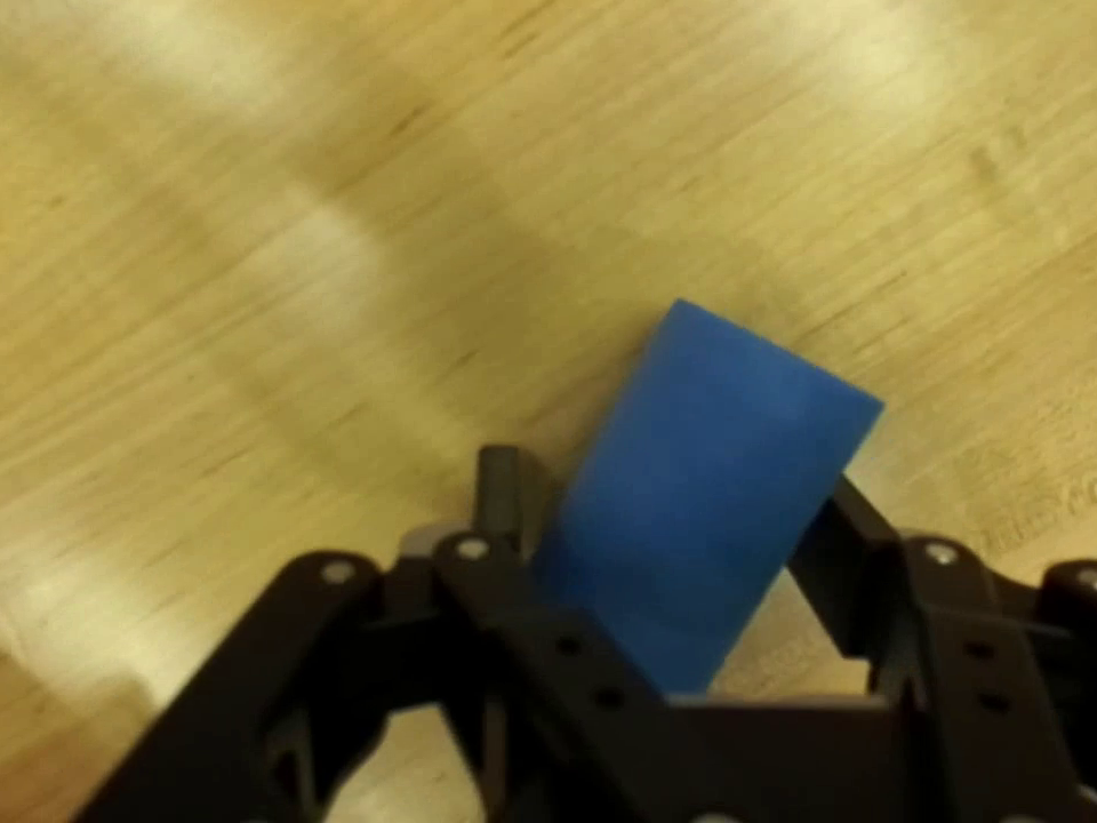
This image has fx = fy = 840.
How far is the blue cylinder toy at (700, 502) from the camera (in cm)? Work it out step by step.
Real size ≈ 3.8 cm
Opposite edges: (595, 436), (788, 557)
Size in the image = √((788 - 595)² + (557 - 436)²) = 228 px
Depth = focal length · real size / size in the image = 840 · 3.8 / 228 = 14.0 cm
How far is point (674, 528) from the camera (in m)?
0.138
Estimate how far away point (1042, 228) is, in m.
0.159
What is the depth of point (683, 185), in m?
0.154
